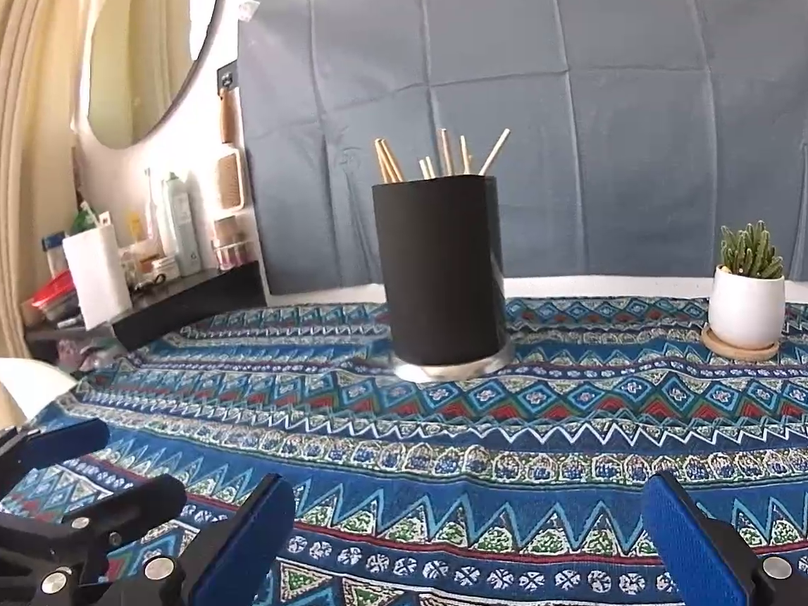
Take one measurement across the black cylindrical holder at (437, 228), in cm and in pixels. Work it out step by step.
True size ~ 9.9 cm
Opposite edges: (384, 285), (502, 272)
Size in the image = sqrt((502 - 384)**2 + (285 - 272)**2) = 119 px
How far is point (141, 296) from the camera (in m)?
0.62
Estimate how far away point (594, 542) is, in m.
0.18
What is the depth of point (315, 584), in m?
0.17
